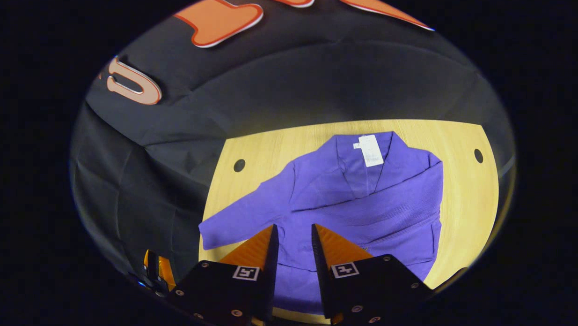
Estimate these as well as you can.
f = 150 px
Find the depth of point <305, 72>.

Measured from the camera, point <305, 72> is 22.4 centimetres away.

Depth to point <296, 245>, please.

Looking through the camera, point <296, 245> is about 31.0 centimetres away.

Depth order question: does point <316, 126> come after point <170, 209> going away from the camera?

no

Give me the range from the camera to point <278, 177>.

In this image, the depth of point <278, 177> is roughly 43.2 centimetres.

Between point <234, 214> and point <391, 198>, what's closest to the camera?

Measured from the camera, the closer of point <234, 214> and point <391, 198> is point <391, 198>.

